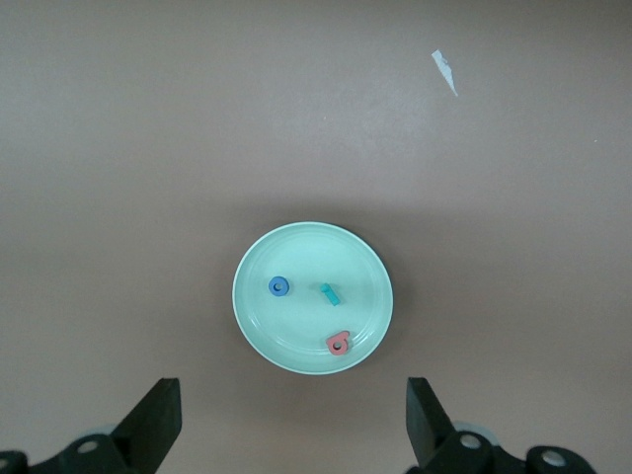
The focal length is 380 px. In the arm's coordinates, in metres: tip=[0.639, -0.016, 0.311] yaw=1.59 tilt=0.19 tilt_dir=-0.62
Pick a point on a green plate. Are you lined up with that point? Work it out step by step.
Green plate: at (288, 328)
Spot straight below the gripper: (339, 233)
Gap right in the picture ≈ -0.068 m
Gap up in the picture ≈ -0.130 m
Picture right, in the arm's axes = (cos(yaw), sin(yaw)) = (cos(1.59), sin(1.59)) = (-0.019, 1.000)
Picture up, in the arm's axes = (-sin(yaw), cos(yaw)) = (-1.000, -0.019)
Move = gap right · picture right + gap up · picture up = -0.068 · (-0.019, 1.000) + (-0.130) · (-1.000, -0.019) = (0.131, -0.066) m
Goal = tip + move = (0.639, -0.016) + (0.131, -0.066) = (0.770, -0.082) m
Distance to move = √(0.131² + (-0.066)²) = 0.147 m
Lined up (within 0.02 m)? 0.147 ≥ 0.02, so no
